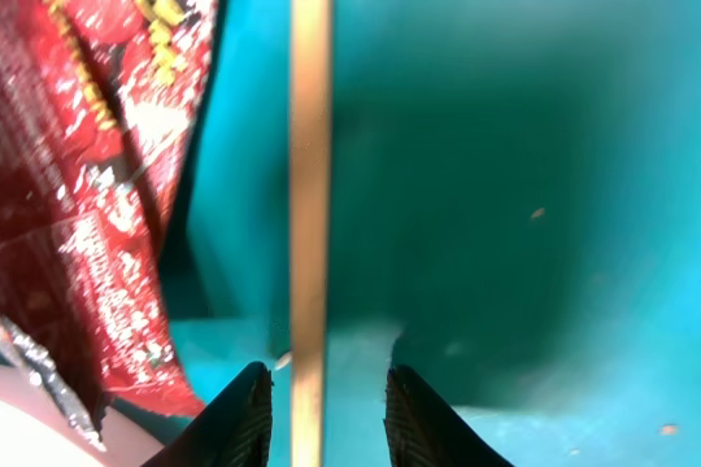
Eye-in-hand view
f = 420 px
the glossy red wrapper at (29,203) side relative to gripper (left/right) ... Left
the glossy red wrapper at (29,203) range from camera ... 7.8 centimetres
